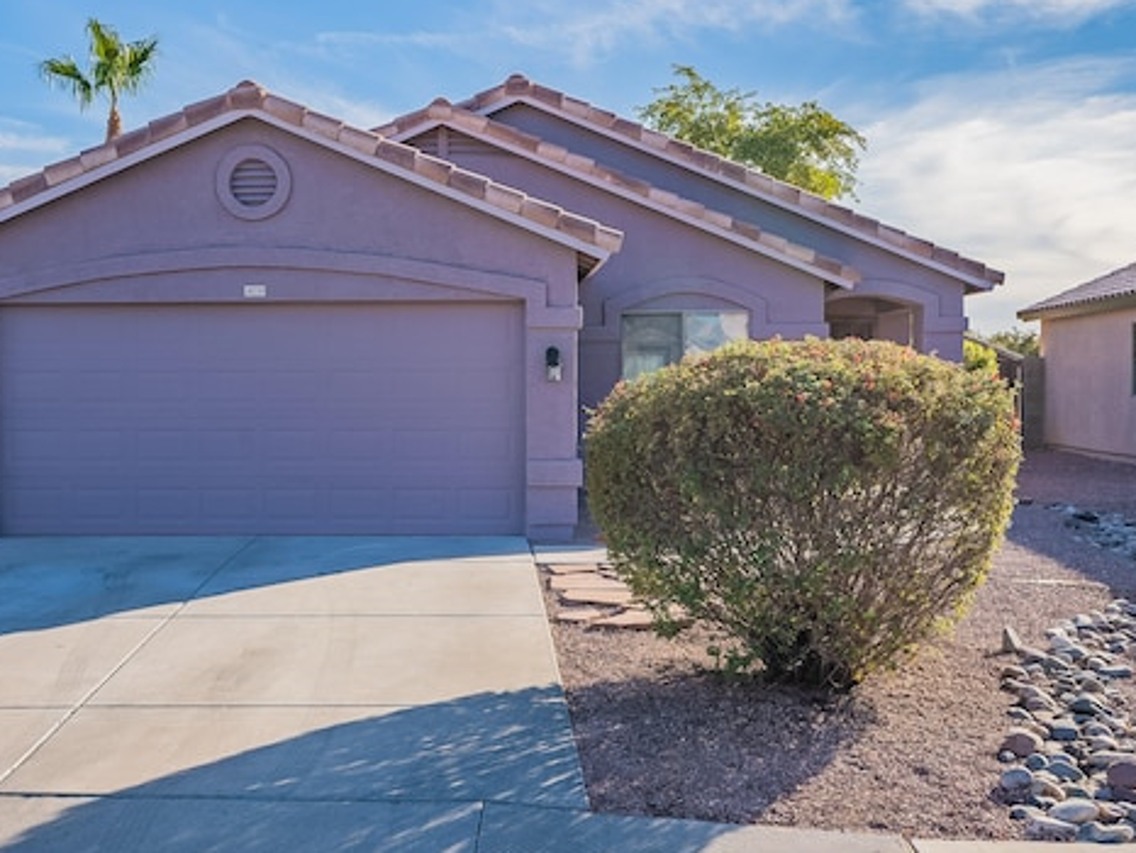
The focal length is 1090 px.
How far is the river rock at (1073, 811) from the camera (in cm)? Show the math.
Endpoints: (1047, 812), (1100, 811)
True span ≈ 20.2 cm
Span in the image = √((1100 − 1047)² + (812 − 811)²) = 53 px
Depth = focal length × true span ÷ span in the image = 1090 × 20.2 ÷ 53 = 415.4 cm
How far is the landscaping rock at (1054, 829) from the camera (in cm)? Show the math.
Endpoints: (1025, 826), (1078, 830)
True span ≈ 20.1 cm
Span in the image = √((1078 − 1025)² + (830 − 826)²) = 53 px
Depth = focal length × true span ÷ span in the image = 1090 × 20.1 ÷ 53 = 413.4 cm
